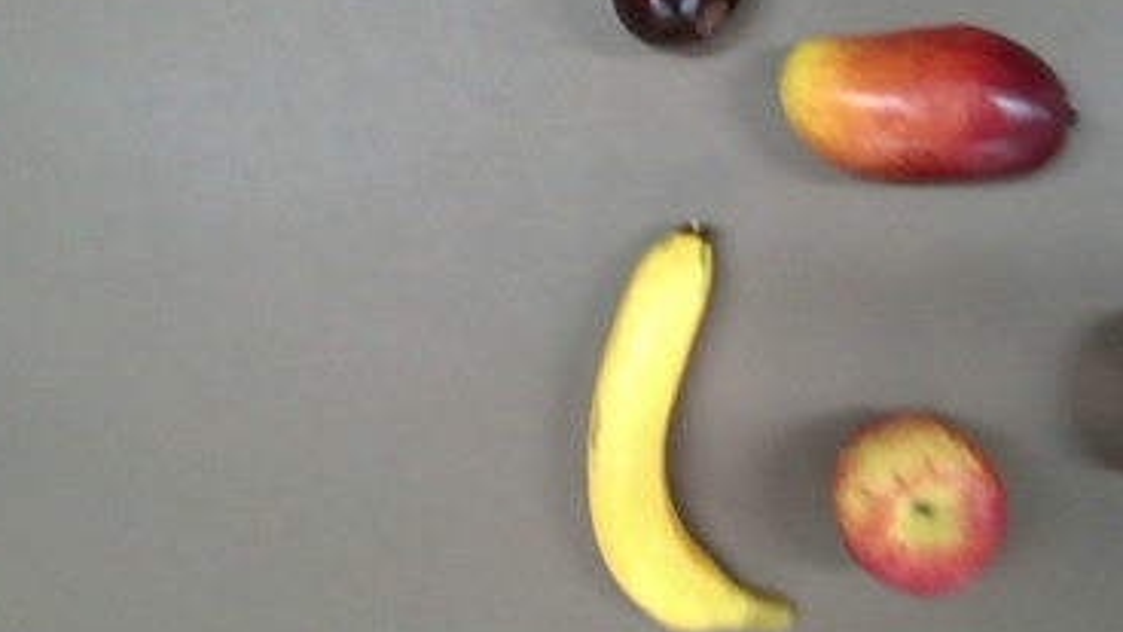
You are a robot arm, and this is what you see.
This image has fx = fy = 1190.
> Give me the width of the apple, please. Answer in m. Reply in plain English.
Close to 0.072 metres.
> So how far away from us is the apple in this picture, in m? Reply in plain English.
The apple sits about 0.489 metres away.
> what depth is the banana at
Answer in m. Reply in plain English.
The camera is 0.533 metres from the banana.
